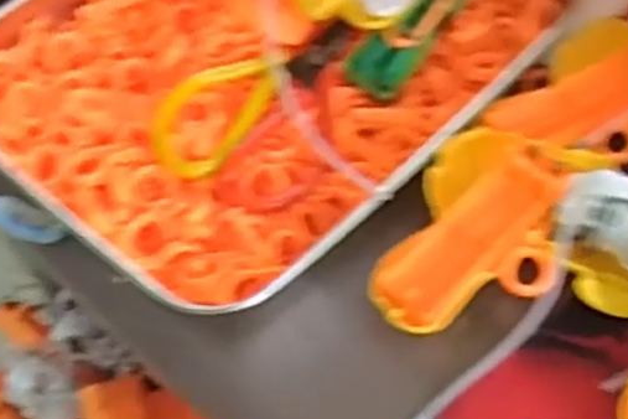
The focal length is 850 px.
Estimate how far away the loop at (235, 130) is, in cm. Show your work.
Endpoints: (265, 60), (170, 170)
True size ≈ 7.5 cm
Size in the image = √((265 - 170)² + (170 - 60)²) = 145 px
Depth = focal length · true size / size in the image = 850 · 7.5 / 145 = 44.0 cm
